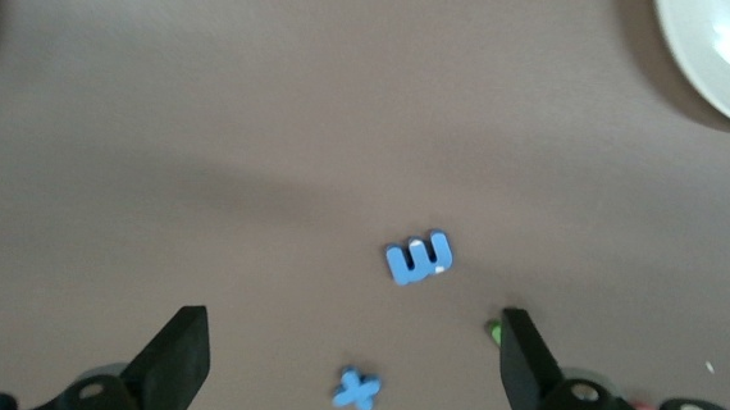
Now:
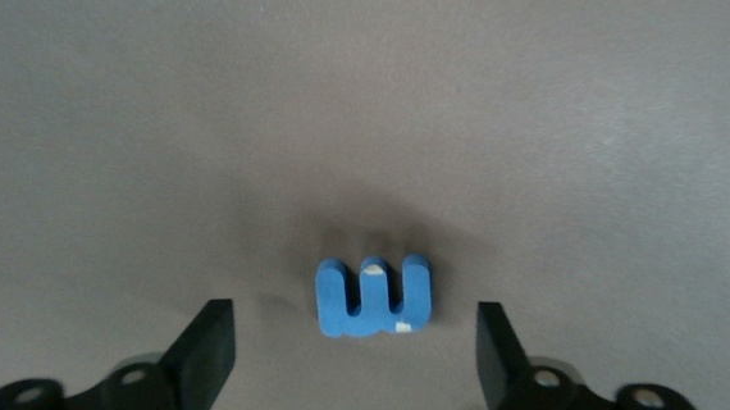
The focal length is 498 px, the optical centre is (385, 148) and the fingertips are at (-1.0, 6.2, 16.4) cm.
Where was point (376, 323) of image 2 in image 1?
[424, 271]
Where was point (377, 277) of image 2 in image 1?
[418, 246]
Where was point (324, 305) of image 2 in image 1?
[395, 268]
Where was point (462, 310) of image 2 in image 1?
[469, 252]
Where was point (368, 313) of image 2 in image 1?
[419, 266]
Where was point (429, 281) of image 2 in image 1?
[447, 241]
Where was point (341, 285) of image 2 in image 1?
[401, 255]
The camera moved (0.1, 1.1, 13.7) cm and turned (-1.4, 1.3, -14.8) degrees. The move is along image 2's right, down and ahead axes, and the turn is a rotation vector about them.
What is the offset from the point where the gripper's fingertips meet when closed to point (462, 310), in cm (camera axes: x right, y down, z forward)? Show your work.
In image 1: (469, 252)
Lens distortion: small
Without the rotation = (469, 252) rotated by (1.4, -1.3, 14.8) degrees = (430, 256)
Disparity in y = 256 − 310 = -54 px
Pixels from centre = 256 − 148 = 108 px
Depth = (focal length × move down − pixels from centre × move ahead) / disparity = (498 × 1.1 − 108 × 13.7) / (-54) = (547.8 − 1479.6) / (-54) = -931.8 / (-54) = 17.3 cm
Right of the camera = (x − centre x) × depth / focal length = (462 − 385) × 17.3 / 498 = 2.7 cm
Down from the camera = (y − centre y) × depth / focal length = (310 − 148) × 17.3 / 498 = 5.6 cm
Offset = (right, down, depth) − fingertips = (2.7, 5.6, 17.3) − (-1.0, 6.2, 16.4) = (3.7, -0.6, 0.9) cm
Is that point where the fingertips would close? maybe
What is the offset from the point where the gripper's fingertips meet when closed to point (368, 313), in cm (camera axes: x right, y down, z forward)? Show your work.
In image 1: (419, 266)
Lens distortion: small
Without the rotation = (419, 266) rotated by (1.4, -1.3, 14.8) degrees = (378, 257)
Disparity in y = 257 − 313 = -56 px
Pixels from centre = 257 − 148 = 109 px
Depth = (focal length × move down − pixels from centre × move ahead) / disparity = (498 × 1.1 − 109 × 13.7) / (-56) = (547.8 − 1493.3) / (-56) = -945.5 / (-56) = 16.9 cm
Right of the camera = (x − centre x) × depth / focal length = (368 − 385) × 16.9 / 498 = -0.6 cm
Down from the camera = (y − centre y) × depth / focal length = (313 − 148) × 16.9 / 498 = 5.6 cm
Offset = (right, down, depth) − fingertips = (-0.6, 5.6, 16.9) − (-1.0, 6.2, 16.4) = (0.4, -0.6, 0.5) cm
Is that point where the fingertips would close? yes
